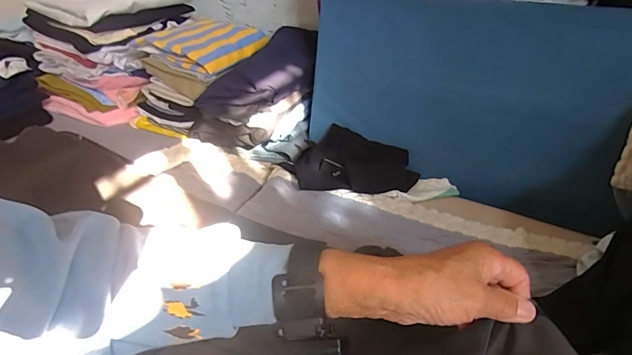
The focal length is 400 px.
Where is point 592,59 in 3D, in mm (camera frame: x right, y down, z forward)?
(422, -181, 564)

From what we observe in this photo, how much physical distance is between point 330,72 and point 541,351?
0.62m

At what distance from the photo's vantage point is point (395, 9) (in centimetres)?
67.8

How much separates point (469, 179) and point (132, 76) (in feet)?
2.60

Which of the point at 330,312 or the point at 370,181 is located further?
the point at 370,181

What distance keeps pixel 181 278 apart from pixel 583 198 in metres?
0.63

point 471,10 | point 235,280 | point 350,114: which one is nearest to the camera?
point 235,280

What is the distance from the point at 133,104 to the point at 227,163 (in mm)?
330

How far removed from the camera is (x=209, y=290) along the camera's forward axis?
281 millimetres

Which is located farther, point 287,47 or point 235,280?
point 287,47

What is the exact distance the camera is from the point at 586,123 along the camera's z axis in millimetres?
577

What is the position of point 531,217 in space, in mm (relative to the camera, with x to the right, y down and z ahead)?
(373, 69, 656)

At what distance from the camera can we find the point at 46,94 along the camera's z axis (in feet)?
3.35

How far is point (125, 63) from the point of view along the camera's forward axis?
3.247 feet

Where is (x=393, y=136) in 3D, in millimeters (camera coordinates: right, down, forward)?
(148, -78, 745)

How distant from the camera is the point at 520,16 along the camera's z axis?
24.15 inches

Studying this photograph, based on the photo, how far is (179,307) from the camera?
287mm

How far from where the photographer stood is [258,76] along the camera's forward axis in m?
0.80

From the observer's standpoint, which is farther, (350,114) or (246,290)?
(350,114)

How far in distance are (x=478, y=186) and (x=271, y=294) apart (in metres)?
0.52

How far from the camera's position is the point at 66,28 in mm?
922

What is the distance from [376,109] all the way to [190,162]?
0.38 m

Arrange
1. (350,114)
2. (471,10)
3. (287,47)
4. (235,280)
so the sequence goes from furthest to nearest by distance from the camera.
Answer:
(287,47), (350,114), (471,10), (235,280)
